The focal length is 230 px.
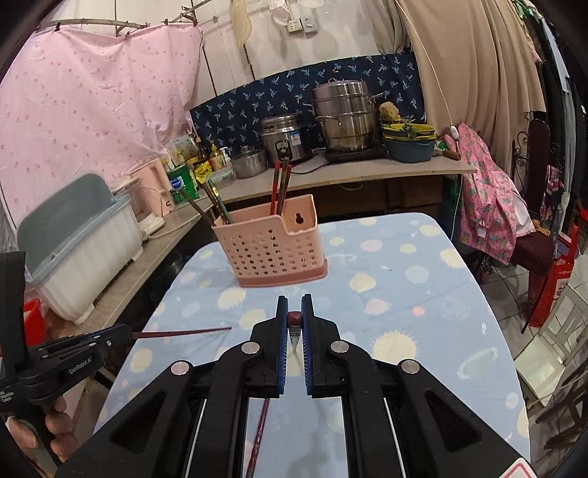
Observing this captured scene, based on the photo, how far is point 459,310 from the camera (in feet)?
0.90

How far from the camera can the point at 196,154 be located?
132.0 centimetres

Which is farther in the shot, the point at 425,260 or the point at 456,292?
the point at 425,260

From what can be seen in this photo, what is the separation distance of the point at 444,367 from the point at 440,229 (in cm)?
34.2

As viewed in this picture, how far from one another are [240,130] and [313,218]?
1176mm

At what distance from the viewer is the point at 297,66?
106.9 cm

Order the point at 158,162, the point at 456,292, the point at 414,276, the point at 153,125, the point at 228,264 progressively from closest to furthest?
the point at 456,292, the point at 414,276, the point at 228,264, the point at 158,162, the point at 153,125

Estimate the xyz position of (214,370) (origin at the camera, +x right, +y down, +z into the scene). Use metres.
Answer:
(-0.026, 0.040, 0.062)

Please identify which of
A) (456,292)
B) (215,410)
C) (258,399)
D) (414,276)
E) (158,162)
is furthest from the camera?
(158,162)

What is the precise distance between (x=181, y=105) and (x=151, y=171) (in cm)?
63.8

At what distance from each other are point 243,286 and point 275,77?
1202 mm

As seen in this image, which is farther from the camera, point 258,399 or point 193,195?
point 193,195

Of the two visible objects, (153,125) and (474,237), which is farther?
(153,125)

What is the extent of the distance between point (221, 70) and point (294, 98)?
0.58m

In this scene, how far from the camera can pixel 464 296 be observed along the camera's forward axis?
0.956 ft

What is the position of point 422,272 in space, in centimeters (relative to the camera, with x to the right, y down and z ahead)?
(22.9, 4.5, 36.7)

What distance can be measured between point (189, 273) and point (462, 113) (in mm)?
1459

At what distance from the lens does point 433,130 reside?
706mm

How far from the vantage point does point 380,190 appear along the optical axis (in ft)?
2.93

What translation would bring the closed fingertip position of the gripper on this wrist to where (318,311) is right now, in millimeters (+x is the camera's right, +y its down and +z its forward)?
(36, 69, 233)

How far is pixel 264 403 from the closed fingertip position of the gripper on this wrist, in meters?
0.21

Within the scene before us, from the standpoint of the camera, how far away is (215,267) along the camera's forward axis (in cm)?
55.3

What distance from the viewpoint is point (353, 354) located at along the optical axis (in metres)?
0.07

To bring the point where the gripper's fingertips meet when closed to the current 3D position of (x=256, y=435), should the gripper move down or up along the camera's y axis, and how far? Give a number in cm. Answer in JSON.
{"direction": "down", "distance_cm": 19.7}

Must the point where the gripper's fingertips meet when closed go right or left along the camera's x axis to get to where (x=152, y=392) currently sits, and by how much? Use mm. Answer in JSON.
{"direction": "left", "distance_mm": 44}

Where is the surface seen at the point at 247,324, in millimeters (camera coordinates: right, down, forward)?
(-84, 133, 375)

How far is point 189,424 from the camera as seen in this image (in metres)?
0.05
